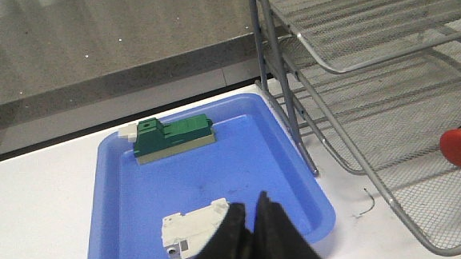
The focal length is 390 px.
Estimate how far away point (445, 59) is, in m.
0.608
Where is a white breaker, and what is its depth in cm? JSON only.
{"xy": [186, 233], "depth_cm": 40.9}
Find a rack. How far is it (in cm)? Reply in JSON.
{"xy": [381, 45], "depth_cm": 41.2}
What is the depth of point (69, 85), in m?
0.631
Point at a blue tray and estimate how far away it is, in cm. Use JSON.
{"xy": [253, 158], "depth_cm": 54.0}
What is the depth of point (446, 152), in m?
0.347
